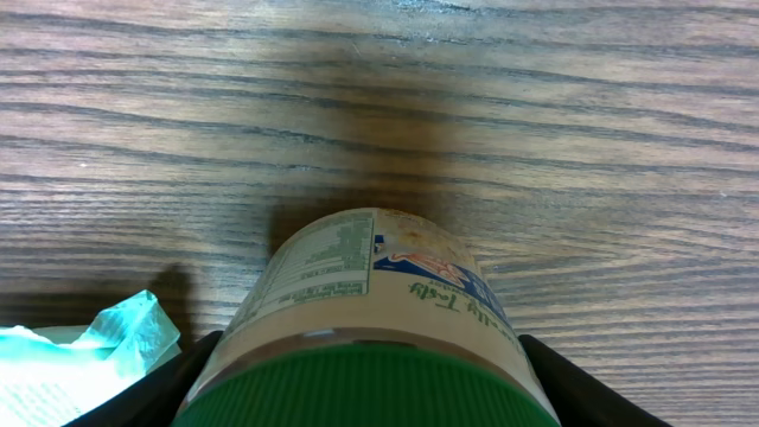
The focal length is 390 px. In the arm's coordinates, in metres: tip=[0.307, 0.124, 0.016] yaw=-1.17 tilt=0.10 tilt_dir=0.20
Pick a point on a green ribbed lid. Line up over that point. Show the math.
Green ribbed lid: at (354, 384)
Going straight down, the gripper lands at: (374, 300)
Offset right in the picture ≈ -0.003 m
Offset up in the picture ≈ 0.020 m (as if seen from straight overhead; perspective puts the point's pixel below the landing spot)
Picture right, in the arm's axes = (cos(yaw), sin(yaw)) = (cos(-1.17), sin(-1.17)) = (0.390, -0.921)
Picture up, in the arm's axes = (-sin(yaw), cos(yaw)) = (0.921, 0.390)
Move = offset right × picture right + offset up × picture up = -0.003 × (0.390, -0.921) + 0.020 × (0.921, 0.390) = (0.017, 0.011) m
New position = tip + move = (0.307, 0.124) + (0.017, 0.011) = (0.324, 0.135) m
Length of the move = √(0.017² + 0.011²) = 0.02025 m
Already lined up (within 0.02 m)? 0.02025 ≥ 0.02, so no
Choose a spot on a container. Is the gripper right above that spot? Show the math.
Container: at (370, 342)
Going straight down, the gripper lands at: (374, 300)
Offset right in the picture ≈ -0.001 m
Offset up in the picture ≈ 0.022 m (as if seen from straight overhead; perspective puts the point's pixel below the landing spot)
Picture right, in the arm's axes = (cos(yaw), sin(yaw)) = (cos(-1.17), sin(-1.17)) = (0.390, -0.921)
Picture up, in the arm's axes = (-sin(yaw), cos(yaw)) = (0.921, 0.390)
Move = offset right × picture right + offset up × picture up = -0.001 × (0.390, -0.921) + 0.022 × (0.921, 0.390) = (0.020, 0.010) m
New position = tip + move = (0.307, 0.124) + (0.020, 0.010) = (0.327, 0.134) m
Length of the move = √(0.020² + 0.010²) = 0.022 m
Lined up (within 0.02 m)? 0.022 ≥ 0.02, so no
